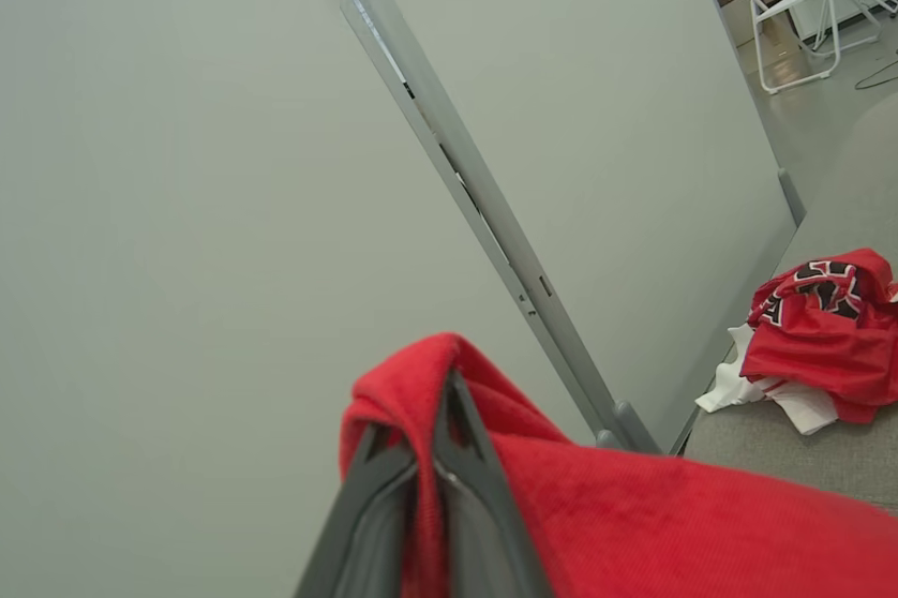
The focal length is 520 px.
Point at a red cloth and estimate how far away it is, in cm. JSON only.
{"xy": [858, 345], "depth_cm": 41.2}
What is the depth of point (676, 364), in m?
0.983
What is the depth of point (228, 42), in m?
0.543
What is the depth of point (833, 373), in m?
0.427
